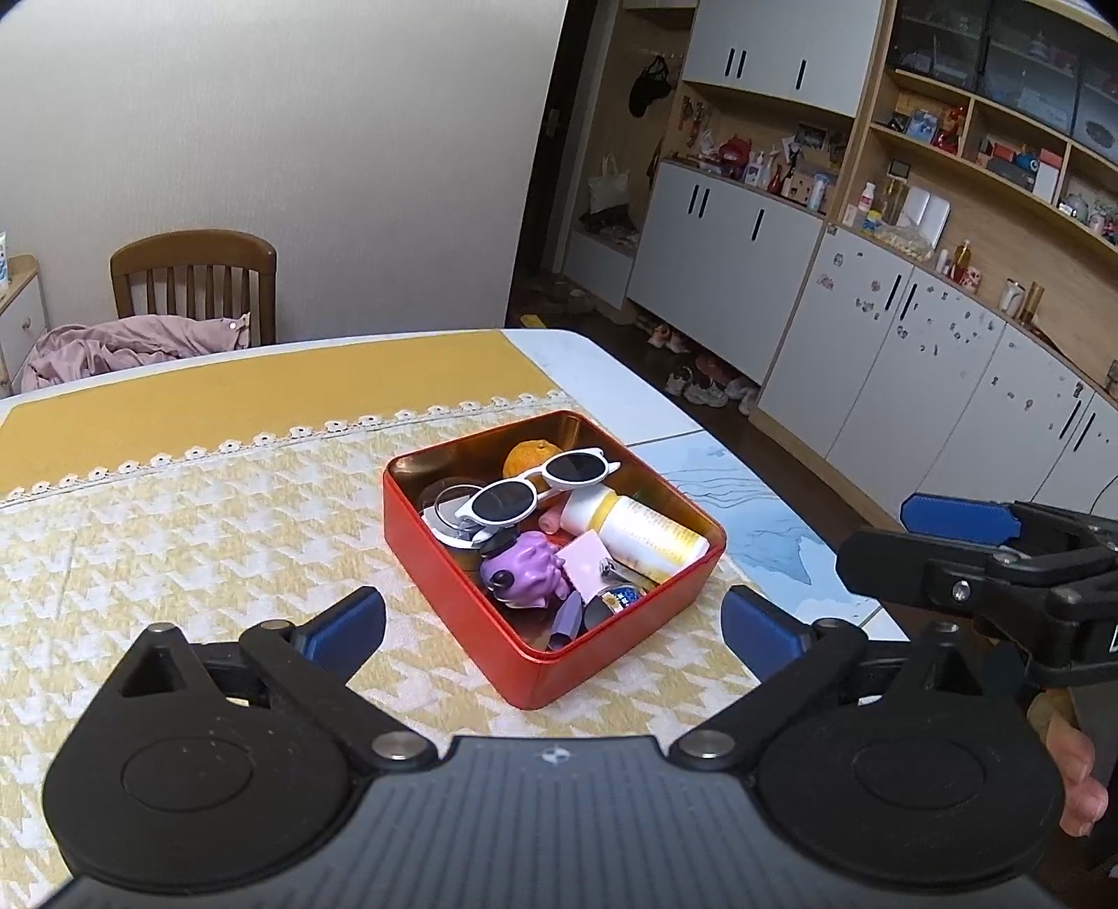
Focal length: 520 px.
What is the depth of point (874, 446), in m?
1.77
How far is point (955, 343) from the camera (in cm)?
140.0
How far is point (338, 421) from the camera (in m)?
0.47
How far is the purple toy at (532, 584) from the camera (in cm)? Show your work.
Real size ~ 4.6 cm
Edge pixels: (508, 547), (548, 608)
Size in the image = sqrt((548 - 508)**2 + (608 - 547)**2) = 73 px
Depth = focal length * real size / size in the image = 520 * 4.6 / 73 = 32.8 cm
